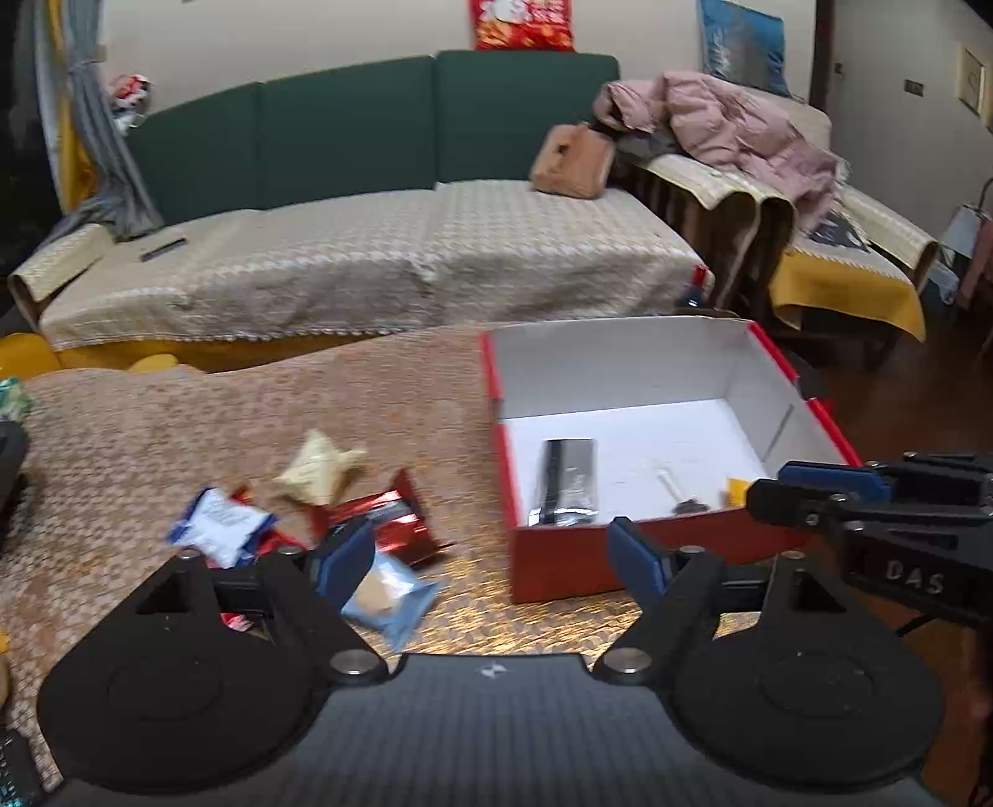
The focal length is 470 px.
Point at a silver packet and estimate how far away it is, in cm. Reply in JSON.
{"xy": [566, 483], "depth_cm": 36.7}
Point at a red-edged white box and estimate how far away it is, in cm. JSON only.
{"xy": [701, 399], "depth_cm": 48.0}
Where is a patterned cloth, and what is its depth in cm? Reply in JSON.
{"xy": [457, 253], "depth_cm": 95.3}
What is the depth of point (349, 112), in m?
1.222
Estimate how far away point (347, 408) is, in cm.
48.7
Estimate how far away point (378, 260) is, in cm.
94.2
